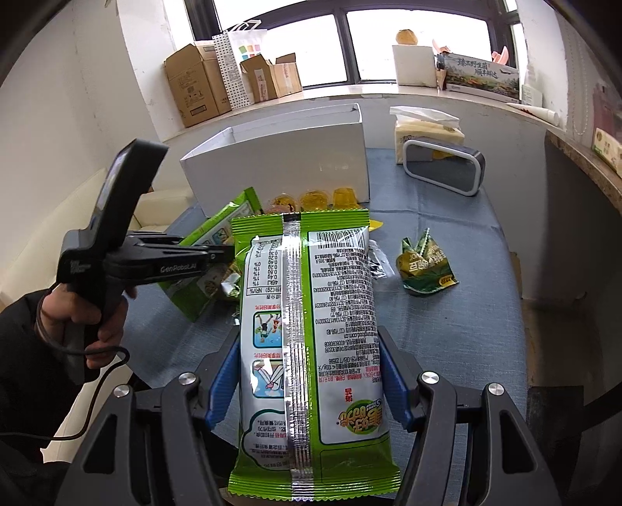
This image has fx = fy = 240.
What's the camera depth reading for the point at (394, 118), in inches?
=> ~19.1 inches.
What's the camera depth reading for the point at (232, 92), in inches?
=> ~30.8 inches.
What's the camera depth reading for the tissue pack at (428, 129), in inches?
=> ~13.1 inches.
What's the camera depth reading for the point at (268, 100), in inches?
=> ~31.1 inches.
What's the camera depth reading for the point at (362, 457), in inches?
=> ~2.9 inches.
What's the camera depth reading for the point at (424, 272), in inches?
=> ~7.3 inches.
